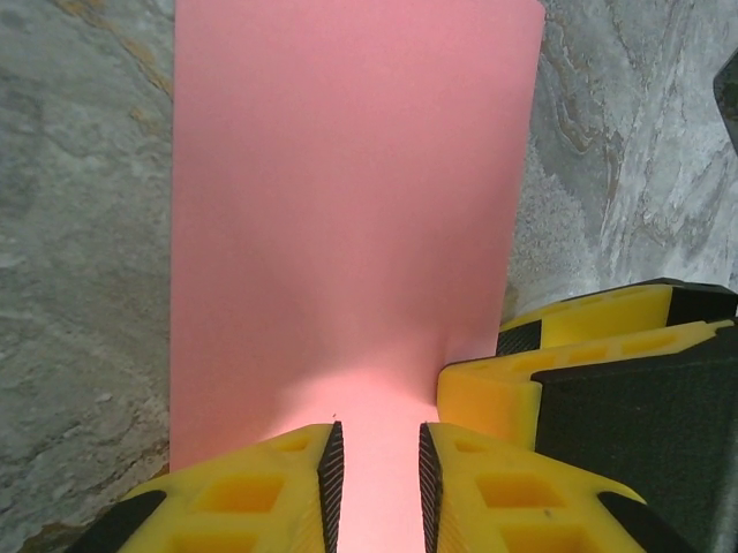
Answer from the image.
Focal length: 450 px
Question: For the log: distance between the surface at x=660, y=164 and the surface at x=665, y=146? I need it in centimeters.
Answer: 1.0 cm.

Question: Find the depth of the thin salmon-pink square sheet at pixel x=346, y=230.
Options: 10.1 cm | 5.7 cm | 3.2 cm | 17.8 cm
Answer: 10.1 cm

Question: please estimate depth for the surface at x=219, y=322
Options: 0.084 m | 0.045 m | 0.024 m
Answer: 0.084 m

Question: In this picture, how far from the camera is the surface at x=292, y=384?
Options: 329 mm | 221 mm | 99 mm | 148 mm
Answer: 99 mm

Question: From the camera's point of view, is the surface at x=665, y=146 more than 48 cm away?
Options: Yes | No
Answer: No

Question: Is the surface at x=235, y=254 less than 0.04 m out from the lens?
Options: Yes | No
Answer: No

